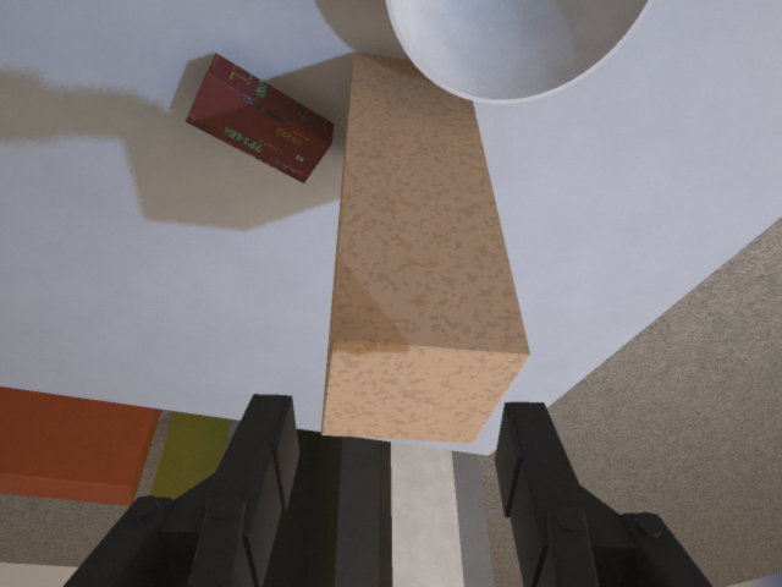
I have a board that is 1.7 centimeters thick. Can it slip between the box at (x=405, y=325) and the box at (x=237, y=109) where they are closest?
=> No.
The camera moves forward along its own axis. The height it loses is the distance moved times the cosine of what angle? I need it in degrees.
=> 49
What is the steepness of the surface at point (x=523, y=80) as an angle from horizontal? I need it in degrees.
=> 70
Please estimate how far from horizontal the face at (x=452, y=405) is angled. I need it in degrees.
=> 0
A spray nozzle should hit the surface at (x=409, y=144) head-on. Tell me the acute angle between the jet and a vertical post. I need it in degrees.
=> 90
